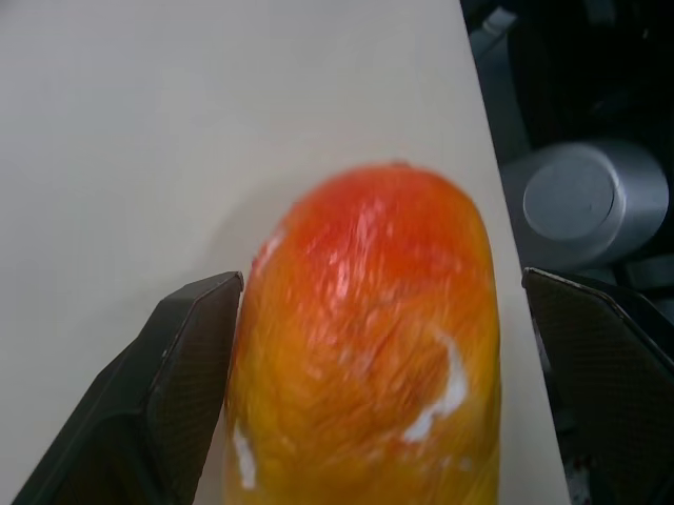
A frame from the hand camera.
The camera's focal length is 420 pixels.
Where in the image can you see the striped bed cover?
not found
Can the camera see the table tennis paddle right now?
no
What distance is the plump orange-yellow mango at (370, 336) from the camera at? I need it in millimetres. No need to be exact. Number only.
69
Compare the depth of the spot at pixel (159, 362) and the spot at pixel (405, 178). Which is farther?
spot at pixel (405, 178)
